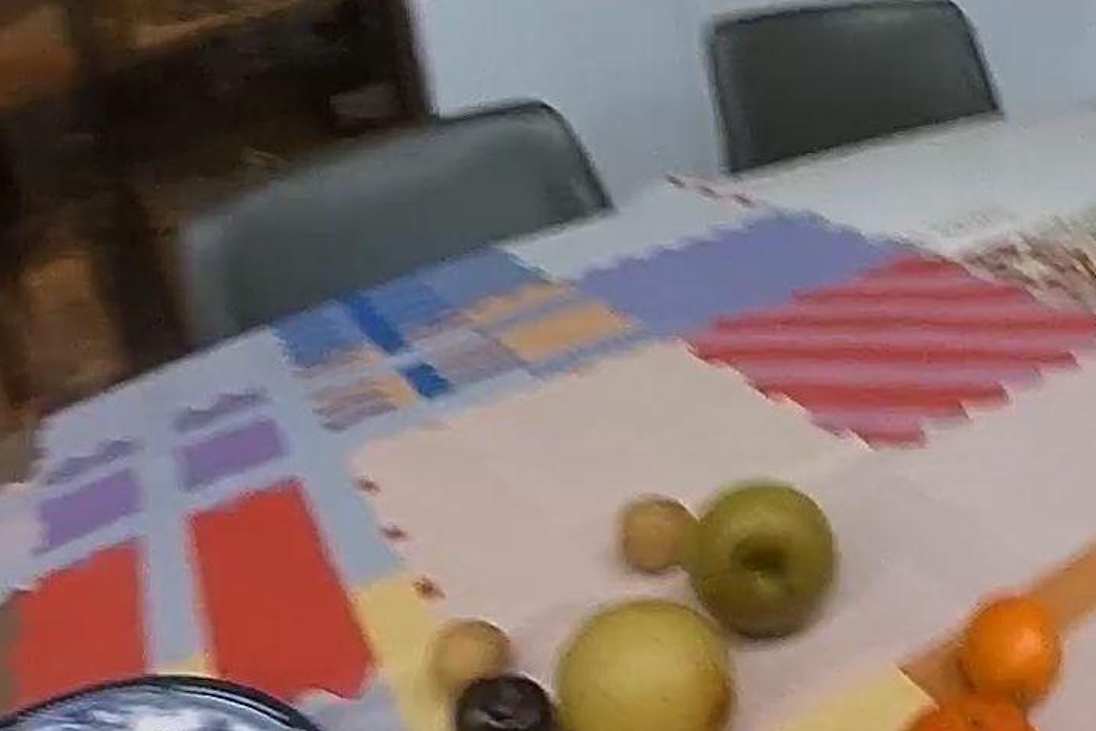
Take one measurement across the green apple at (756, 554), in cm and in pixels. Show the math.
Real span ≈ 4.6 cm
Endpoints: (699, 519), (824, 597)
Apparent span = sqrt((824 - 699)^2 + (597 - 519)^2) = 147 px
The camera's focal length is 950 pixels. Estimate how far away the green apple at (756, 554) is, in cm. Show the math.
Depth = focal length * real span / apparent span = 950 * 4.6 / 147 = 29.7 cm
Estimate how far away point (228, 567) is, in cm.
39.9
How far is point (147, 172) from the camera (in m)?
1.19
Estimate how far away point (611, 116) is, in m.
1.26
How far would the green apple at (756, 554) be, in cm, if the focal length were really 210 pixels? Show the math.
Depth = focal length * real span / apparent span = 210 * 4.6 / 147 = 6.6 cm
